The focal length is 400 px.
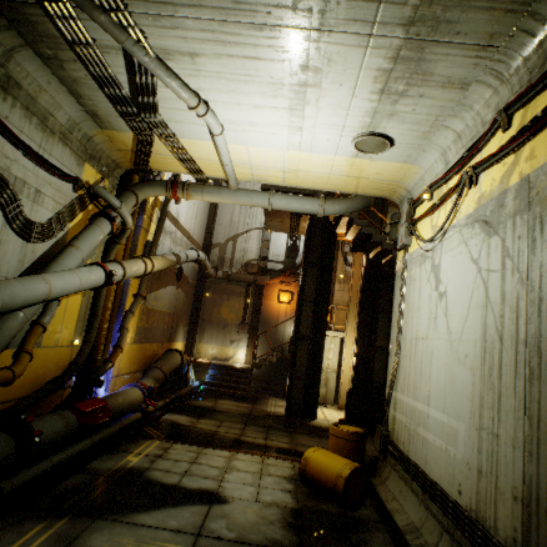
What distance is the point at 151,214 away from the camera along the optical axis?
1452 cm

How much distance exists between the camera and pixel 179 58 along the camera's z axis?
21.1 feet

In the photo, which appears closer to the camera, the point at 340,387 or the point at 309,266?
the point at 309,266

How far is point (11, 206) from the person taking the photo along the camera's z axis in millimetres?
7238

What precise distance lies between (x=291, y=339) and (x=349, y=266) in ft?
27.6

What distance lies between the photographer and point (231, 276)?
22.4 metres

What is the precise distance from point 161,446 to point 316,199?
7.64 meters

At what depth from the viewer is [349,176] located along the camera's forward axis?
33.3 ft

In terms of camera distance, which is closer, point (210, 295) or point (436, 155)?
point (436, 155)

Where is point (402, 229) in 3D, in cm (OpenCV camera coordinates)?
(323, -112, 1000)

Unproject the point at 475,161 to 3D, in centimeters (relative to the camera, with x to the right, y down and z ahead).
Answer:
(338, -188, 669)

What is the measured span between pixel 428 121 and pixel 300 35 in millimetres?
3058

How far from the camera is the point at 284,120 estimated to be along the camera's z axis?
790cm

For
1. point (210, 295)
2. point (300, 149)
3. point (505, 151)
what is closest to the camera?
point (505, 151)

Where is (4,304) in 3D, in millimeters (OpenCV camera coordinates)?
(-3959, 442, 5843)

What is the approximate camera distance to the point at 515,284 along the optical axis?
5091 millimetres

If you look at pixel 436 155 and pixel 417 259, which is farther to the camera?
pixel 417 259

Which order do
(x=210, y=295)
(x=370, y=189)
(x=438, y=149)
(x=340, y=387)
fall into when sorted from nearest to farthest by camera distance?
(x=438, y=149) < (x=370, y=189) < (x=340, y=387) < (x=210, y=295)

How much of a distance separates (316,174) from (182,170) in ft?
12.6

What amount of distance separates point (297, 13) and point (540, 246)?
4.23 meters

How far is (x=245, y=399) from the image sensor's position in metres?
18.3

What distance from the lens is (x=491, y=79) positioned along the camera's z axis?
5.90 metres

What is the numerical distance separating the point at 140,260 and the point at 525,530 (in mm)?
9855
